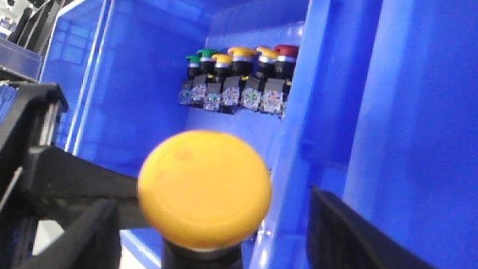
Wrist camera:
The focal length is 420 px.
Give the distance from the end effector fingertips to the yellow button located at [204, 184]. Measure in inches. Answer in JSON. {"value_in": 0.9}
